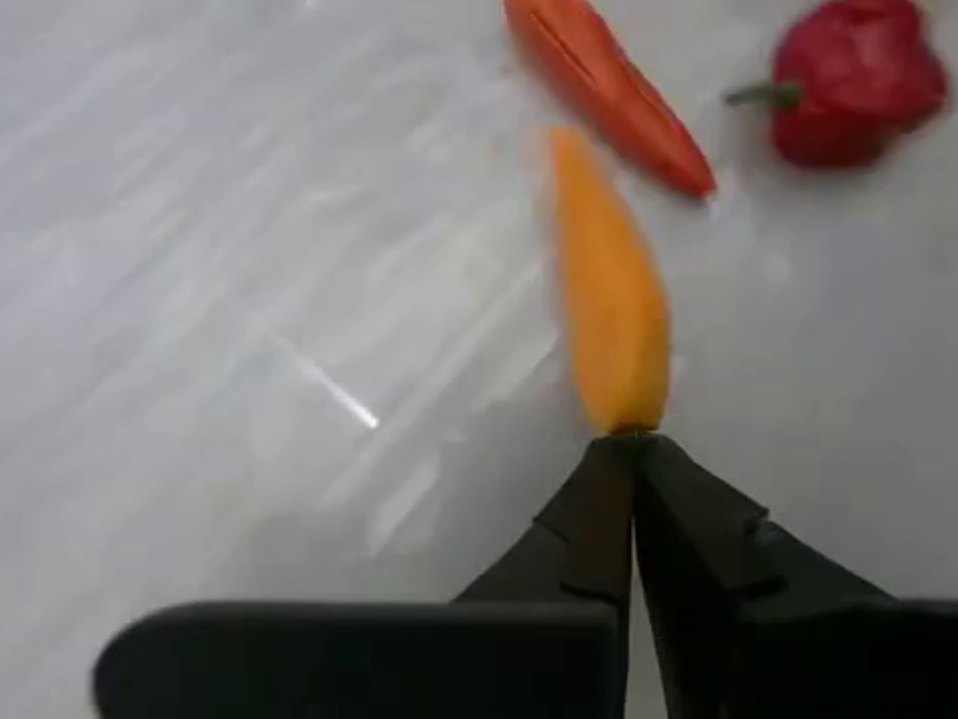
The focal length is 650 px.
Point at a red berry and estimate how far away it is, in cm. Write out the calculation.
Location: (848, 83)
Opposite edges: (772, 84), (948, 84)
Size in pixels = 948 - 772 = 176 px
Actual size ≈ 3.2 cm
Depth = focal length × actual size / size in pixels = 650 × 3.2 / 176 = 11.8 cm
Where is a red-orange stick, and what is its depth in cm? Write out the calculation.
Location: (612, 89)
Opposite edges: (581, 116), (640, 71)
Size in pixels = √((640 - 581)² + (116 - 71)²) = 74 px
Actual size ≈ 1.4 cm
Depth = focal length × actual size / size in pixels = 650 × 1.4 / 74 = 12.3 cm
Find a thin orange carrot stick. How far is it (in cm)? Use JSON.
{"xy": [606, 279], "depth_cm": 11.4}
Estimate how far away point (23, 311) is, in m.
0.120
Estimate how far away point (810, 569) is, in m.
0.064
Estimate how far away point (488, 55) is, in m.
0.134
